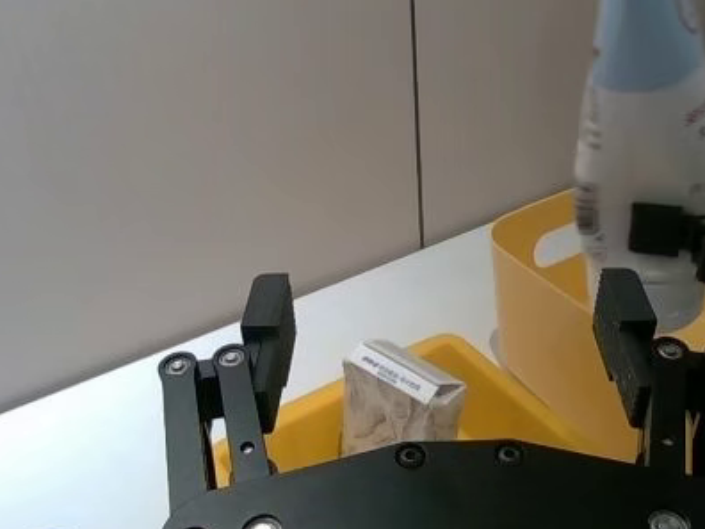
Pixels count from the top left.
Using depth, how far is the point at column 136, row 440 from the point at column 463, row 253? Roughly is fine. Answer in a sentence. The estimated distance from the point at column 463, row 253 to the point at column 136, row 440 is 35 cm.
Depth estimate for the point at column 198, row 219, please. Roughly is fine. Answer in a sentence. Seen from the camera, the point at column 198, row 219 lies at a depth of 56 cm.
Compute the depth of the point at column 155, row 95 in camera coordinates. Roughly is fine. Answer in a sentence. From the look of it, the point at column 155, row 95 is 49 cm from the camera.
What's the camera depth reading for the point at column 463, row 253? Roughly is fine. Answer in a sentence. From where the picture was taken, the point at column 463, row 253 is about 70 cm away.
Seen from the camera, which is farther off, the point at column 136, row 440 or the point at column 355, row 200? Answer in a sentence. For the point at column 136, row 440 versus the point at column 355, row 200, the deeper object is the point at column 355, row 200.
Camera-to-point at column 15, row 483 range? Roughly is fine. Answer in a sentence. The estimated depth of the point at column 15, row 483 from the camera is 49 cm.
For this image, is the point at column 299, row 84 less than 40 cm away from the camera? no
